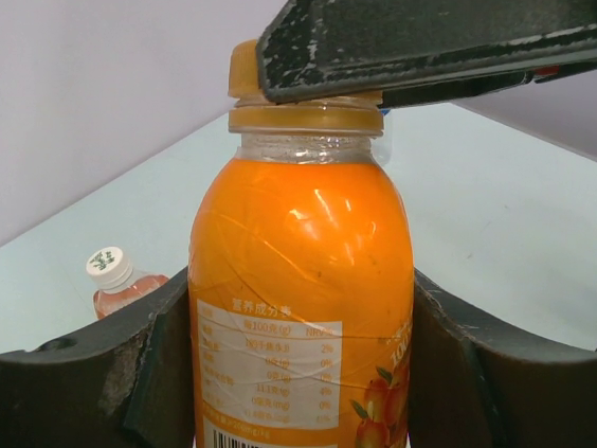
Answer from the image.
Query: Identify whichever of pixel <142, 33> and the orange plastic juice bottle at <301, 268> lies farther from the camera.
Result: Pixel <142, 33>
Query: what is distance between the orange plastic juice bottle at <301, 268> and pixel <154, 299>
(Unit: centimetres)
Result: 4.3 centimetres
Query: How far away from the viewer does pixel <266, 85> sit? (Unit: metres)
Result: 0.088 metres
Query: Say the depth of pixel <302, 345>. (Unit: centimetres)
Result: 8.2 centimetres
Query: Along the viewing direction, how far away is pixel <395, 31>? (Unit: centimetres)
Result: 8.1 centimetres
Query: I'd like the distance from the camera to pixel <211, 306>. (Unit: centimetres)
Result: 9.6 centimetres
